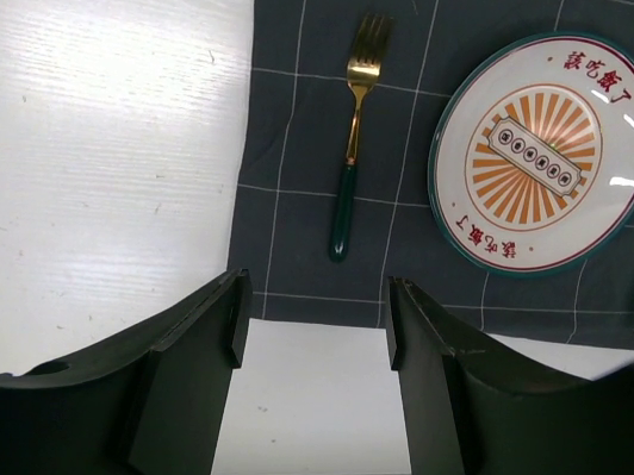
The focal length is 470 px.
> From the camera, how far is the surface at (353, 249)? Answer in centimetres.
The distance from the camera to the surface at (353, 249) is 39 cm.
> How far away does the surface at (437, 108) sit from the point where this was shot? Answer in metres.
Along the camera's viewing axis, the surface at (437, 108) is 0.36 m out.
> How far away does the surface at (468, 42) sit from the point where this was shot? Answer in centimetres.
Measured from the camera, the surface at (468, 42) is 34 cm away.
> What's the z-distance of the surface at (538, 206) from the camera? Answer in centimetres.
The surface at (538, 206) has a depth from the camera of 40 cm.
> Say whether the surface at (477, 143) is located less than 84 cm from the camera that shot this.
Yep.
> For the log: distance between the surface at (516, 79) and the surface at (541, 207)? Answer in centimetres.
Taking depth into account, the surface at (516, 79) and the surface at (541, 207) are 11 cm apart.
